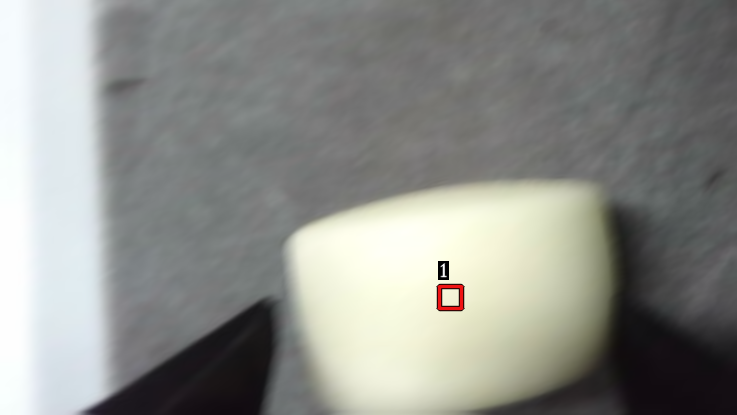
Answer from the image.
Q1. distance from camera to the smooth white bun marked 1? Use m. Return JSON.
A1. {"answer_m": 0.100}

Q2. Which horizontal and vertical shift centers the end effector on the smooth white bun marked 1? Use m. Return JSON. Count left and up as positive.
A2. {"left_m": -0.001, "up_m": 0.017}

